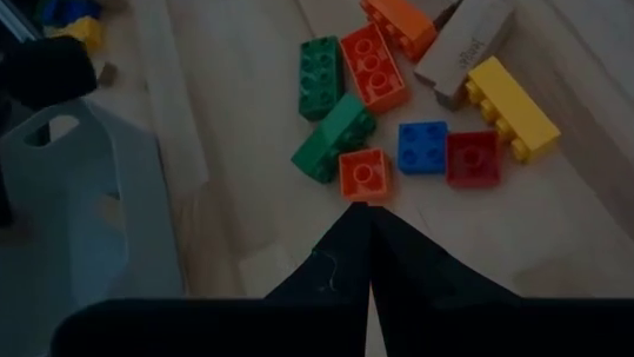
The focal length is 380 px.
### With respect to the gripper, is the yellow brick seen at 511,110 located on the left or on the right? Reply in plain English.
To grasp the yellow brick seen at 511,110, the jaws have to slide right.

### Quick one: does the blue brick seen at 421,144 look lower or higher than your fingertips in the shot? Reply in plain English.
In the shot, the blue brick seen at 421,144 appears higher than the fingertips.

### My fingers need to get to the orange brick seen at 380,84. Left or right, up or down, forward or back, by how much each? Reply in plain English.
Using the gripper's own axes, the move from the fingertips to the orange brick seen at 380,84 is 23 millimeters to the right, 3 millimeters up and 191 millimeters forward.

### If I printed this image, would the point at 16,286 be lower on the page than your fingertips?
Yes.

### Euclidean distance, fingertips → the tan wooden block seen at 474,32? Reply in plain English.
The gap between the jaw tips and the tan wooden block seen at 474,32 is about 204 millimeters.

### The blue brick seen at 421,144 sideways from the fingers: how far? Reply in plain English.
To line the gripper up with the blue brick seen at 421,144, it needs to move 47 millimeters to the right.

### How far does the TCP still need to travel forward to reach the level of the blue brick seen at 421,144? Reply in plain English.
Looking down the gripper's axis, the fingertips are behind the blue brick seen at 421,144 by 147 millimeters.

